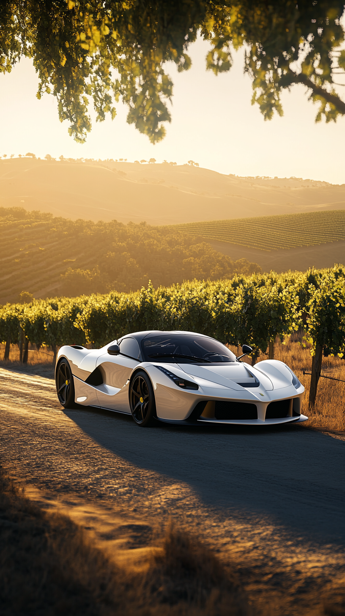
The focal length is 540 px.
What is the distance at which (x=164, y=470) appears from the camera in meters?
5.57

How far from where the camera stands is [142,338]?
9.05m

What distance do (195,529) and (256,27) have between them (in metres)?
4.37

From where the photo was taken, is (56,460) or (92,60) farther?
(92,60)

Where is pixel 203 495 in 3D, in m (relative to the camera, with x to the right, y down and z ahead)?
(0.27, 1.61, 4.67)

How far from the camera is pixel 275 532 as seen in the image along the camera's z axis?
146 inches

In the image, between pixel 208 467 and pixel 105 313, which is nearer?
pixel 208 467

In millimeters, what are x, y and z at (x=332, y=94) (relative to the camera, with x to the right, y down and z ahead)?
(1829, -2431, 6191)

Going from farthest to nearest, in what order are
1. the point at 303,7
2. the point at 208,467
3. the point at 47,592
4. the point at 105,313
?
1. the point at 105,313
2. the point at 208,467
3. the point at 303,7
4. the point at 47,592

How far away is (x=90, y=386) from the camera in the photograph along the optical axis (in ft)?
31.1

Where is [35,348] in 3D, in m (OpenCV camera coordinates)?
(-9.06, 2.68, 36.00)

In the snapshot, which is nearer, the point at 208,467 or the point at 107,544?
the point at 107,544

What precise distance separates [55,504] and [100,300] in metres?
18.6

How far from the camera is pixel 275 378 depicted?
27.2 ft

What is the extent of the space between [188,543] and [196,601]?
60 cm

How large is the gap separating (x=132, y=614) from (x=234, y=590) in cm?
58

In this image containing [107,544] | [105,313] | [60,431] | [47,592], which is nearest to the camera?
[47,592]

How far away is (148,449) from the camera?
6.60m

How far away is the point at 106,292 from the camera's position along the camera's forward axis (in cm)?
7444

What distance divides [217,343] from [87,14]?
5.41 m

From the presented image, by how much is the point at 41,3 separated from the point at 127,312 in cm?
1118

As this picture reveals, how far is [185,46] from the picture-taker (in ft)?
19.3

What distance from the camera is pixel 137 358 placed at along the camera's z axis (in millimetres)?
8703
